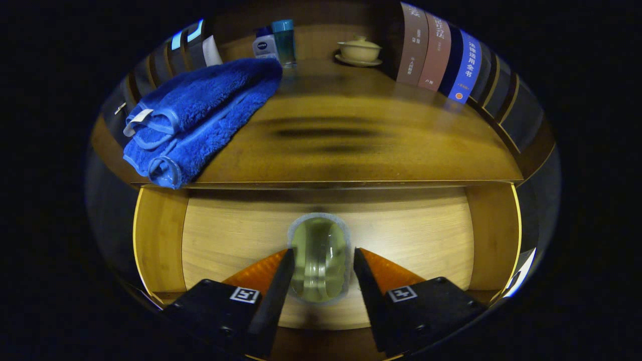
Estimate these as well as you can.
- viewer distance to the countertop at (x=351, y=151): 10 centimeters
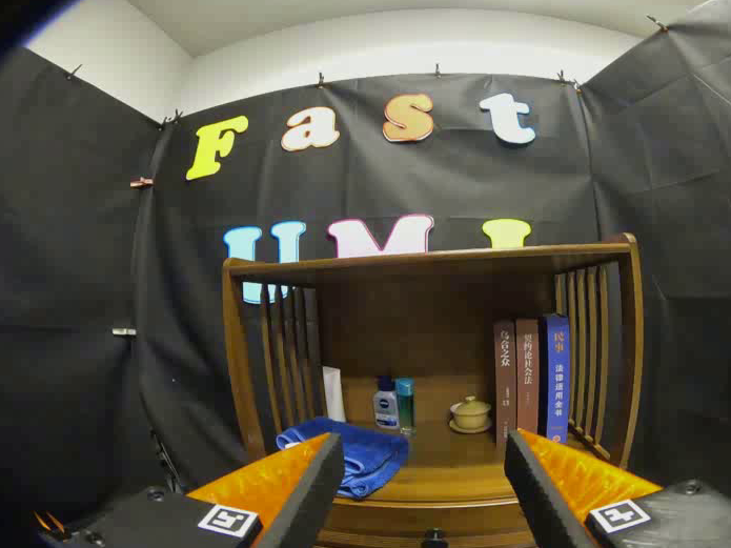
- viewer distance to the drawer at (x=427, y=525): 34 centimeters
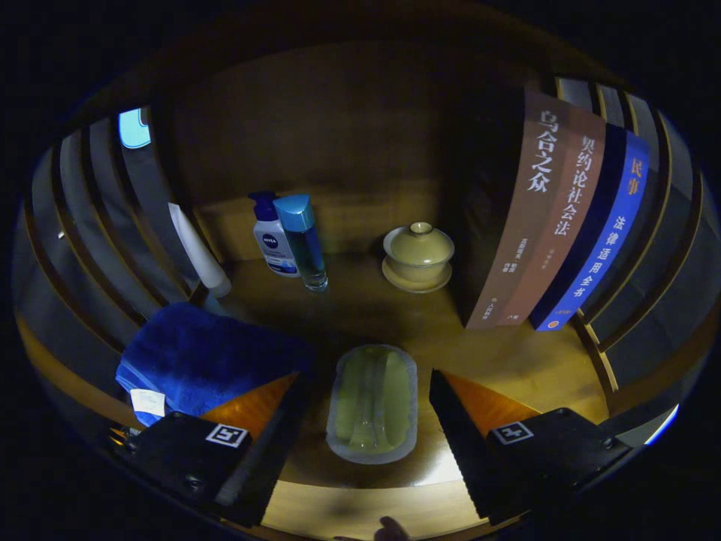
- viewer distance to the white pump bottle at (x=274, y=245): 29 centimeters
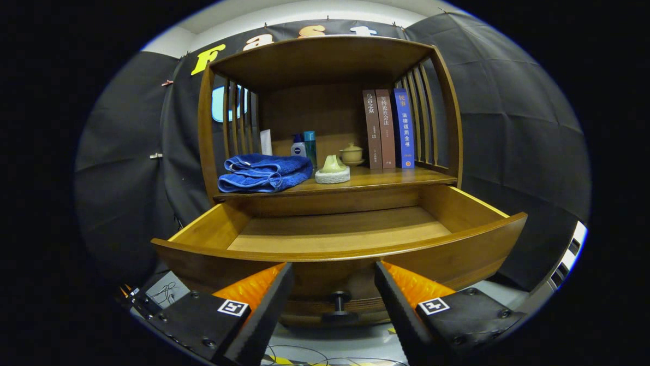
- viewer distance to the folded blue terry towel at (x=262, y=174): 34 centimeters
